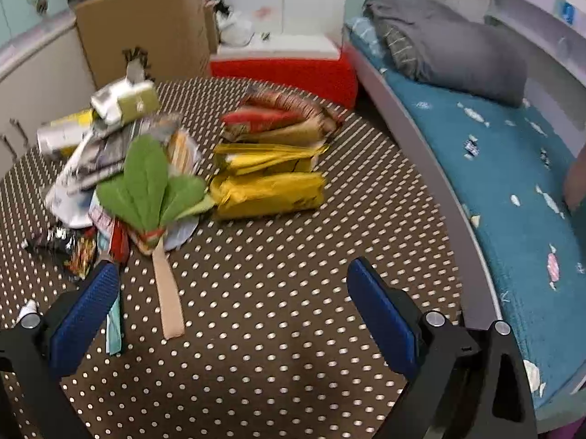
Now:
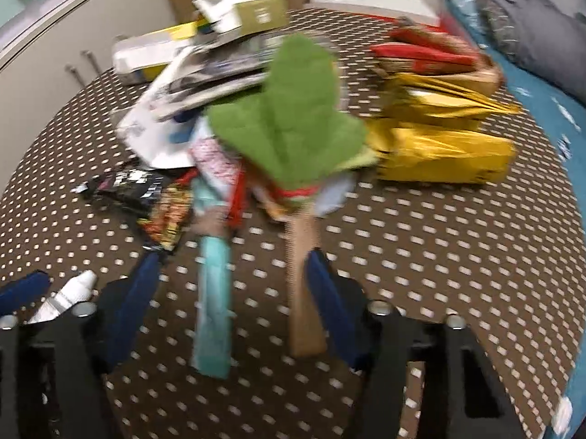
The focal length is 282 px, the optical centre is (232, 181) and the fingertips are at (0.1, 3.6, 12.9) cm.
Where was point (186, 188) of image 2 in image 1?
[91, 239]
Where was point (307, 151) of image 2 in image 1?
[152, 211]
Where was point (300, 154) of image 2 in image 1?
[147, 213]
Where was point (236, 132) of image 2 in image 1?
[111, 201]
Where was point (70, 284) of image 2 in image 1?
[24, 309]
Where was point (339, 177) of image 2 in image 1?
[187, 220]
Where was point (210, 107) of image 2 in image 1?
[98, 186]
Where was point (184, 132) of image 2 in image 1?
[88, 201]
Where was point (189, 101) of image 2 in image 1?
[85, 182]
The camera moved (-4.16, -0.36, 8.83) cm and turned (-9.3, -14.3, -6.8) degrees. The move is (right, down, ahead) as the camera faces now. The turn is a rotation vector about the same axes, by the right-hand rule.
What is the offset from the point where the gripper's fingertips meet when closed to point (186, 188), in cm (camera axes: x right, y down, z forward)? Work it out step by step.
Match in image 1: (91, 239)
Lens distortion: too large to triangulate
Estimated depth ≈ 16.8 cm
Right of the camera = (x - centre x) * depth / focal length = (186 - 232) * 16.8 / 282 = -2.7 cm
Down from the camera = (y - centre y) * depth / focal length = (188 - 181) * 16.8 / 282 = 0.4 cm
Offset = (right, down, depth) - fingertips = (-2.7, 0.4, 16.8) - (0.1, 3.6, 12.9) = (-2.8, -3.2, 3.9) cm
Between the fingers? no
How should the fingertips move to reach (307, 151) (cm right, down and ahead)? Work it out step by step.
Match in image 1: (152, 211)
Lens distortion: too large to triangulate
Estimated depth ≈ 12.2 cm
Right of the camera = (x - centre x) * depth / focal length = (307 - 232) * 12.2 / 282 = 3.2 cm
Down from the camera = (y - centre y) * depth / focal length = (151 - 181) * 12.2 / 282 = -1.3 cm
Offset = (right, down, depth) - fingertips = (3.2, -1.3, 12.2) - (0.1, 3.6, 12.9) = (3.1, -4.9, -0.7) cm
Between the fingers? no
